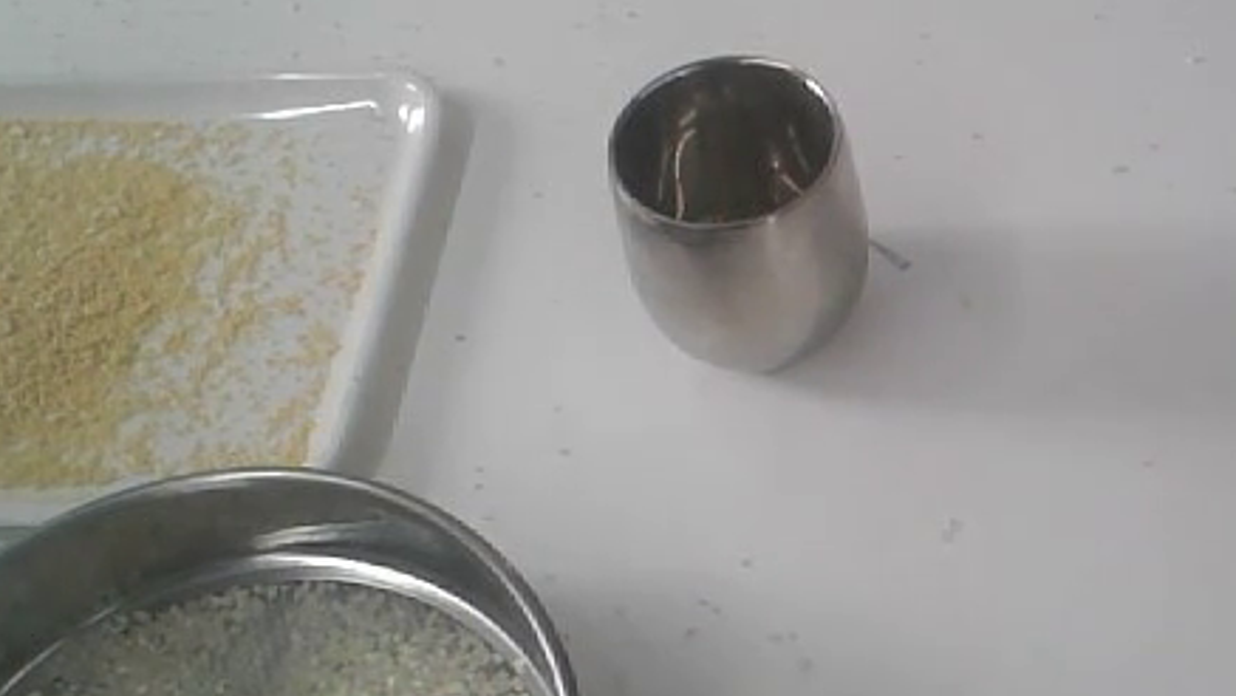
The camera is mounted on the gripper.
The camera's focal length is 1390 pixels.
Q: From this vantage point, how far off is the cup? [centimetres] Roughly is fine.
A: 44 centimetres
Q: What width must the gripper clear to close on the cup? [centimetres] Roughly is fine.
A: 7 centimetres
